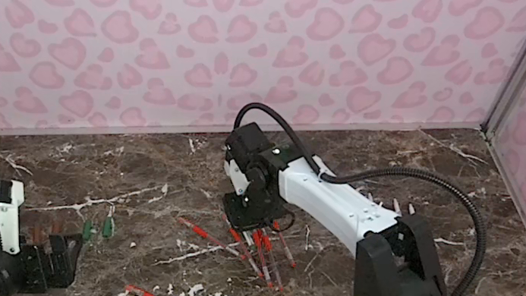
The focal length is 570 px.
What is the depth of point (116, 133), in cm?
123.4
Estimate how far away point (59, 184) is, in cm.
114.9
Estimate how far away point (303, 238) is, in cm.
105.2
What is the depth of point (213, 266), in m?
1.017
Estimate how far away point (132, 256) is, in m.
1.033
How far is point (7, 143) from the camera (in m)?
1.220
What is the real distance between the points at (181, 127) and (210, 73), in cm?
13.7
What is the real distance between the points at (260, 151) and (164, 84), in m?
0.376
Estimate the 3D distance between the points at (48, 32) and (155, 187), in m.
0.363
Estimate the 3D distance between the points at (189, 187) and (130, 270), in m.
0.218
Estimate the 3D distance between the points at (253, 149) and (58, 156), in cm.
48.8
